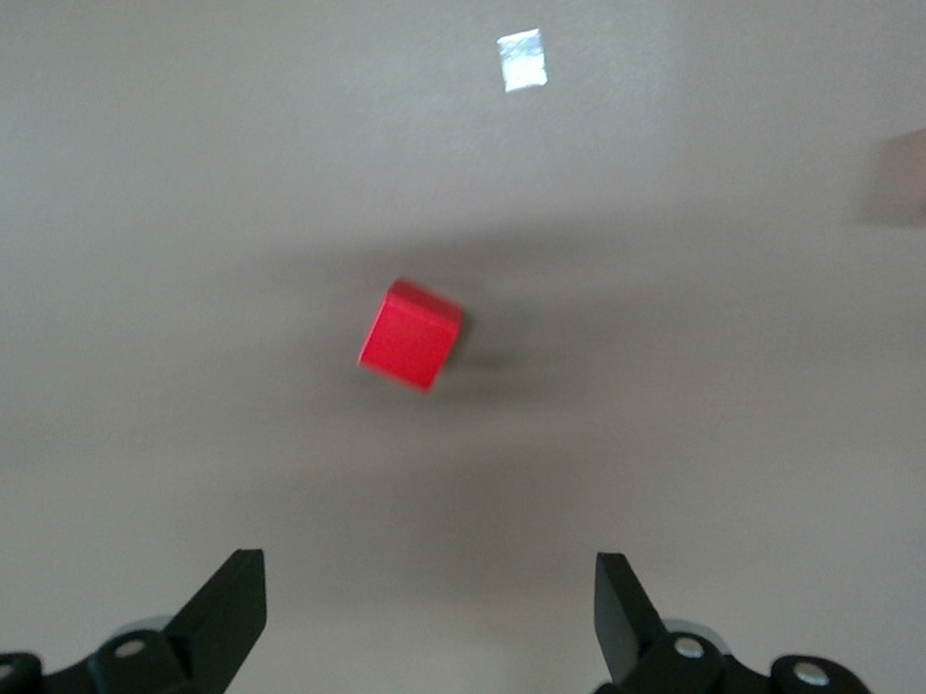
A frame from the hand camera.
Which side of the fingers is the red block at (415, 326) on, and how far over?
Left 2.1 cm
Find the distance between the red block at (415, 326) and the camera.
33.5 cm
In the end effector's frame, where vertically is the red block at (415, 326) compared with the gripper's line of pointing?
Up 6.3 cm
